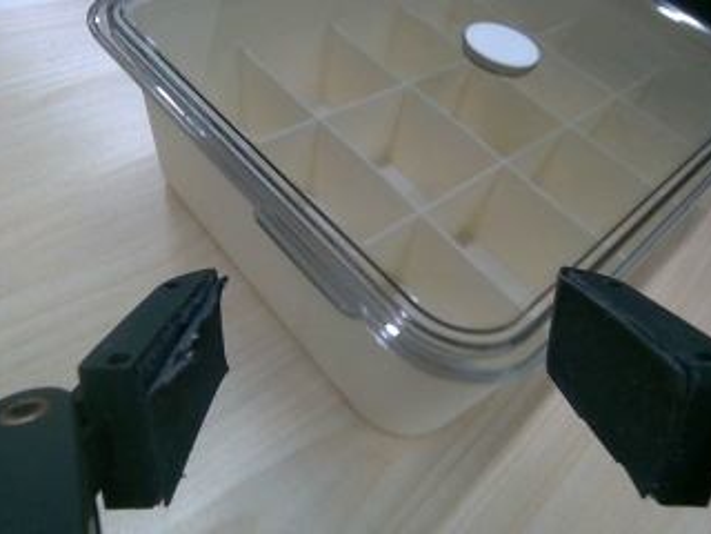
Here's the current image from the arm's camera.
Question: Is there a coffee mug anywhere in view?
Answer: No, there's no coffee mug in view.

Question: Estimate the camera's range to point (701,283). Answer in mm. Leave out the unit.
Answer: 276

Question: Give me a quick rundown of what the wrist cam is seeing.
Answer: A cream divided box with a clear lid sits on a light wood-grain surface. A small white disc is on the lid, and two dark gripper fingers show at the lower left and right.

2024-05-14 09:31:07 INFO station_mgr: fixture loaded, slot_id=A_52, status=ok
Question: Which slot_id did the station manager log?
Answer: A_52

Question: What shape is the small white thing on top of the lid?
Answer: It's a round, flat disc.

